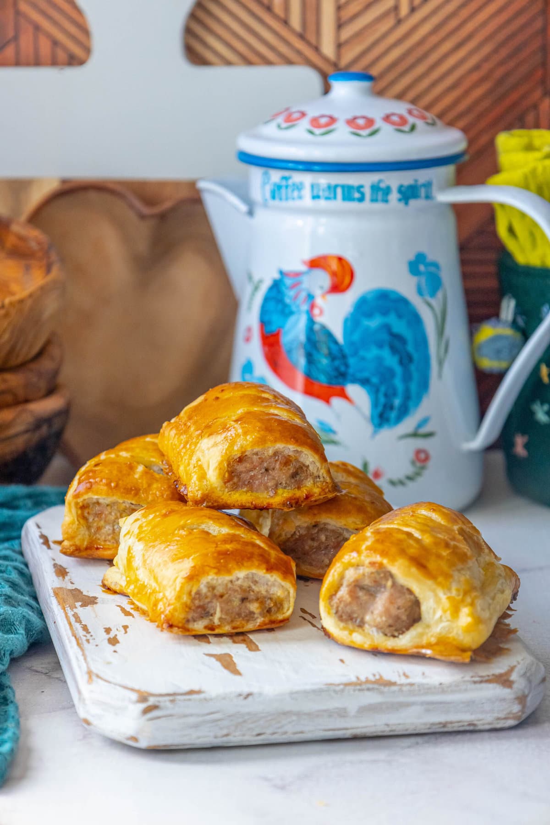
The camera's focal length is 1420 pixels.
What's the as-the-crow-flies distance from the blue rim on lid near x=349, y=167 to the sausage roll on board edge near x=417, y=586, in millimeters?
241 millimeters or so.
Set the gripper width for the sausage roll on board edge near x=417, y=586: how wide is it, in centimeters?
Roughly 6.0 centimeters.
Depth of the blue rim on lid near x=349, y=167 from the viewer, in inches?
28.0 inches from the camera.
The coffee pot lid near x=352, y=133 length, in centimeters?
Estimated 11.3 centimeters.
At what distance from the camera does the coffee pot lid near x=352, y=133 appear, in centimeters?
Its depth is about 71.5 centimeters.
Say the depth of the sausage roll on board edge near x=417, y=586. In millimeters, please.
568 millimeters, roughly.
